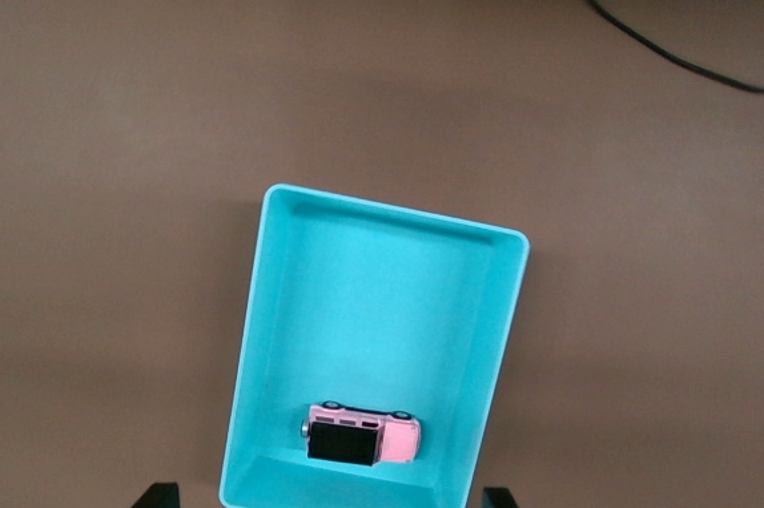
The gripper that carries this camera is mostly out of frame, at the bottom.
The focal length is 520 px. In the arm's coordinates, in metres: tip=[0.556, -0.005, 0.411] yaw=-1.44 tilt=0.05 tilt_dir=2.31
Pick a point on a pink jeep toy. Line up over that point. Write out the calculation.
Pink jeep toy: at (344, 434)
Spot straight below the gripper: (370, 312)
Error right in the image ≈ -0.028 m
Error up in the image ≈ -0.118 m
Image right, in the arm's axes = (cos(yaw), sin(yaw)) = (cos(-1.44), sin(-1.44)) = (0.130, -0.991)
Image up, in the arm's axes = (-sin(yaw), cos(yaw)) = (0.991, 0.130)
Move = error right * image right + error up * image up = -0.028 * (0.130, -0.991) + (-0.118) * (0.991, 0.130) = (-0.121, 0.012) m
Target = tip + move = (0.556, -0.005) + (-0.121, 0.012) = (0.435, 0.007) m
Length of the move = sqrt((-0.121)^2 + 0.012^2) = 0.122 m
Lined up to begin with (within 0.02 m)? 0.122 >= 0.02, so no
